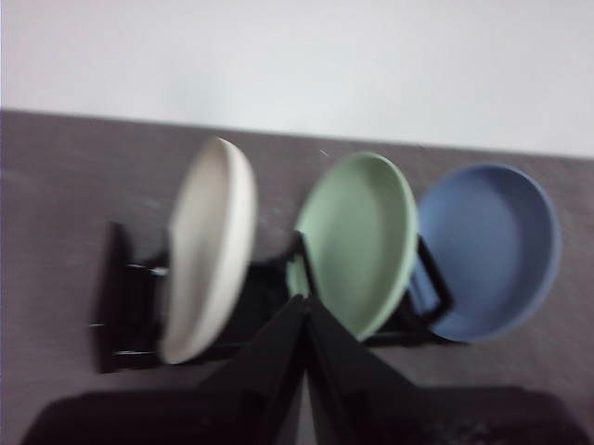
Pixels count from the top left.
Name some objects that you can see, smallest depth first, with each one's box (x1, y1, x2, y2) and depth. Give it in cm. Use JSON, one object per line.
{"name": "white plate", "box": [159, 138, 257, 363], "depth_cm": 39.2}
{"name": "green plate", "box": [287, 152, 417, 341], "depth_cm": 44.7}
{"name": "blue plate", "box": [409, 164, 561, 342], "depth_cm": 47.7}

